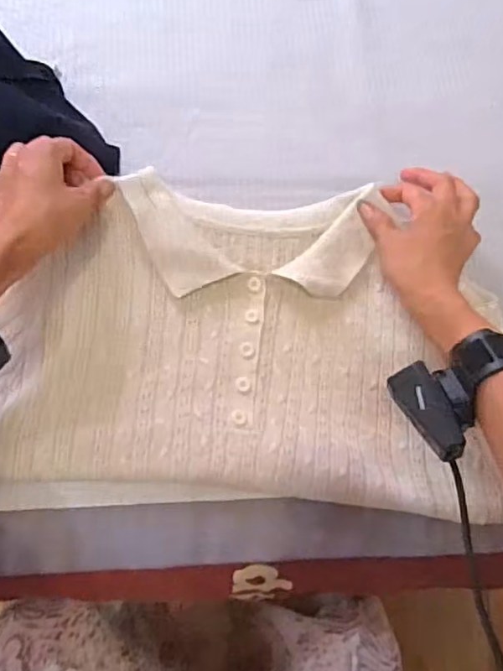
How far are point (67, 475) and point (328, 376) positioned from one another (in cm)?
23.1

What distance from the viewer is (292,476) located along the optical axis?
483 mm

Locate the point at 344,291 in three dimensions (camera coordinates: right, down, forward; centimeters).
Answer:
(8.4, -4.0, 54.6)

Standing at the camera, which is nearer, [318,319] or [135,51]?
[318,319]

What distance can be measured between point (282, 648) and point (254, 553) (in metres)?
0.14

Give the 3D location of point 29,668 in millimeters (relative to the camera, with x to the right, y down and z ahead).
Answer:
(-169, 254, 458)

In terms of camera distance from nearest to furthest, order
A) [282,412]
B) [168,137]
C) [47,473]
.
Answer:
[47,473], [282,412], [168,137]

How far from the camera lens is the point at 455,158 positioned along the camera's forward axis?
25.33 inches

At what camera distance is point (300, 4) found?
66.1 centimetres

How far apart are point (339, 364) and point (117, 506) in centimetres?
22.2

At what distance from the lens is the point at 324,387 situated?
0.52 metres

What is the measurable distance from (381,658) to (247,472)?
19.4cm

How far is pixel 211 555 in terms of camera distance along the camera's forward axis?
19.06 inches

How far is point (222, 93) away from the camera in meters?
0.62

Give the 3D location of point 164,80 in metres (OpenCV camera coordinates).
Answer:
(-0.090, -0.265, 0.616)

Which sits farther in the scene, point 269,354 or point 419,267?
point 269,354

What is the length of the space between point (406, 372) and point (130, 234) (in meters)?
0.26

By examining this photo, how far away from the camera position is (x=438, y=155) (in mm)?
642

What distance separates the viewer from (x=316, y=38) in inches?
25.64

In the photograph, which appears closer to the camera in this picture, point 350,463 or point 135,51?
point 350,463

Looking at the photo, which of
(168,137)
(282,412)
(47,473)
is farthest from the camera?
(168,137)

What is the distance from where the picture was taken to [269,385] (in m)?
0.51

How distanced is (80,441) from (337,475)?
20.6 cm
